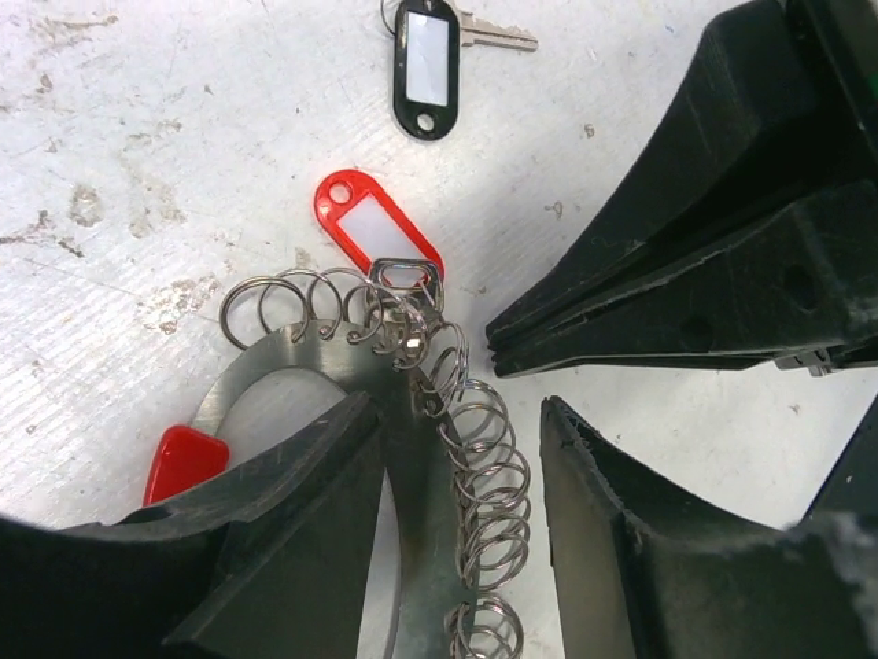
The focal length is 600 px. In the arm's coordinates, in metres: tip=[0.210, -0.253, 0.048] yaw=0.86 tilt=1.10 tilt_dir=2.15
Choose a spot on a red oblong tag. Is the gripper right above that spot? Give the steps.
Red oblong tag: at (362, 218)
Where the gripper would land: (402, 406)
Gap right in the image ≈ -0.015 m
Gap up in the image ≈ 0.057 m
Image right, in the arm's axes = (cos(yaw), sin(yaw)) = (cos(0.86), sin(0.86)) = (0.652, 0.758)
Image up, in the arm's axes = (-sin(yaw), cos(yaw)) = (-0.758, 0.652)
Move = gap right × image right + gap up × image up = -0.015 × (0.652, 0.758) + 0.057 × (-0.758, 0.652) = (-0.053, 0.026) m
Goal = tip + move = (0.210, -0.253) + (-0.053, 0.026) = (0.157, -0.227) m
Length of the move = √((-0.053)² + 0.026²) = 0.059 m
Lined up (within 0.02 m)? 0.059 ≥ 0.02, so no
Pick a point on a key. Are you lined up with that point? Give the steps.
Key: at (483, 33)
Where the gripper would land: (402, 406)
Gap right in the image ≈ 0.025 m
Gap up in the image ≈ 0.131 m
Image right, in the arm's axes = (cos(yaw), sin(yaw)) = (cos(0.86), sin(0.86)) = (0.652, 0.758)
Image up, in the arm's axes = (-sin(yaw), cos(yaw)) = (-0.758, 0.652)
Move = gap right × image right + gap up × image up = 0.025 × (0.652, 0.758) + 0.131 × (-0.758, 0.652) = (-0.083, 0.104) m
Goal = tip + move = (0.210, -0.253) + (-0.083, 0.104) = (0.127, -0.149) m
Length of the move = √((-0.083)² + 0.104²) = 0.133 m
Lined up (within 0.02 m)? 0.133 ≥ 0.02, so no
